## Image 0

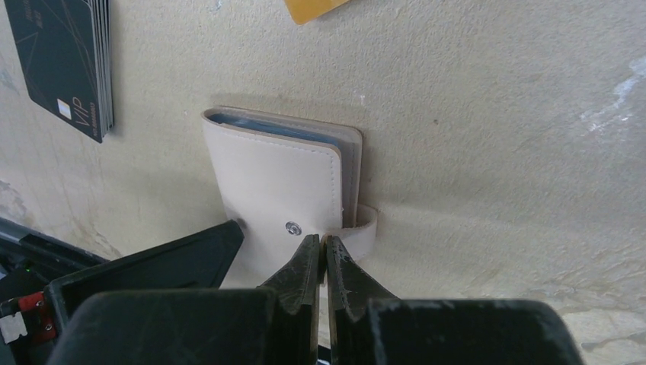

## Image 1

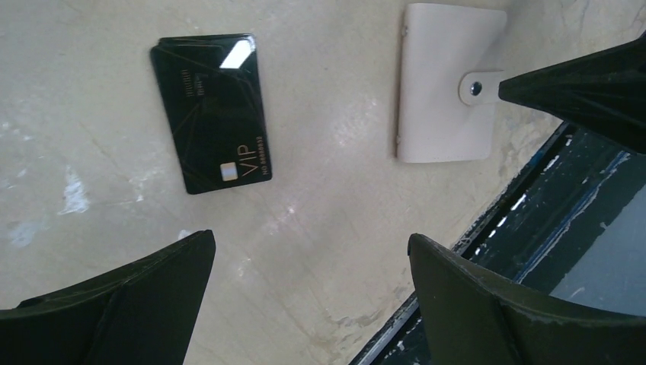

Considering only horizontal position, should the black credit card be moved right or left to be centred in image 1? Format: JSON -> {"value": "right"}
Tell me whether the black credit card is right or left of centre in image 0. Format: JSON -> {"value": "left"}
